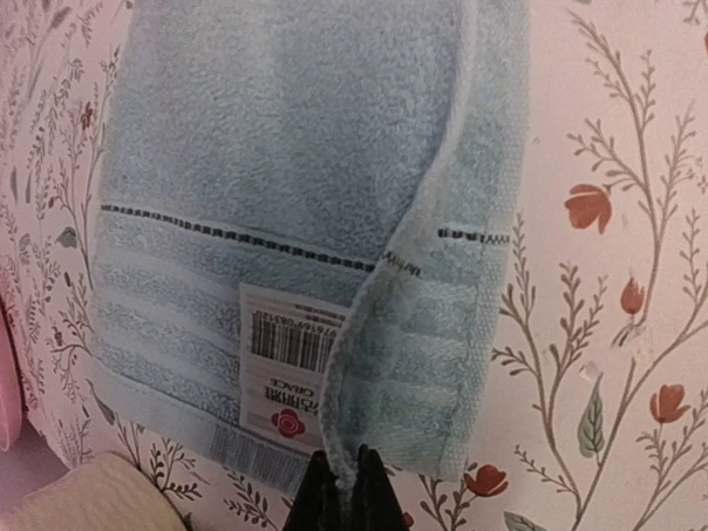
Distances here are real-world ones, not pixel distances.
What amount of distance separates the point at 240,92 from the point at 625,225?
0.122 meters

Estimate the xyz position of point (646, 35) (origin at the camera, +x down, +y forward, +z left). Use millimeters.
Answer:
(-58, 72, -75)

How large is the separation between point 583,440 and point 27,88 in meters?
0.379

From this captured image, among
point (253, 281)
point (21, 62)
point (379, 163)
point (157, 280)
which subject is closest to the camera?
point (379, 163)

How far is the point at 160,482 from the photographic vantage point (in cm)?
17.3

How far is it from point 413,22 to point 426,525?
0.504 feet

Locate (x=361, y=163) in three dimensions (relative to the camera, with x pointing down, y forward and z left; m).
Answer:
(-0.028, 0.108, -0.002)

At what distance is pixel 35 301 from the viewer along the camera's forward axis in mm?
219

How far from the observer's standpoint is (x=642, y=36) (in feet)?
0.237

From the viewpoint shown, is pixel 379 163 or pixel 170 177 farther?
pixel 170 177

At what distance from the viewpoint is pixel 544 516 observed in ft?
0.310

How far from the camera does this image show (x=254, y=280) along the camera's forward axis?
128 mm

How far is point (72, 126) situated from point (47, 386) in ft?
0.624

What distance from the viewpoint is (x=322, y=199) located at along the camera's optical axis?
11.4 cm

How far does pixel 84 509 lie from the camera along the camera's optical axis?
0.136m

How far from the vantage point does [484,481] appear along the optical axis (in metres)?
0.102

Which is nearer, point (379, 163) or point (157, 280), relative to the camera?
point (379, 163)

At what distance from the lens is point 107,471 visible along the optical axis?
16.5 cm

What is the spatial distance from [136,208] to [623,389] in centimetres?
18.5

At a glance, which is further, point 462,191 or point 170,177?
point 170,177

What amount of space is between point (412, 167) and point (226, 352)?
90mm

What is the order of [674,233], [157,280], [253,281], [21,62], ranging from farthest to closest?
[21,62]
[157,280]
[253,281]
[674,233]

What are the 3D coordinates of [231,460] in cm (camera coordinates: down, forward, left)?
(7.9, 14.4, 4.9)
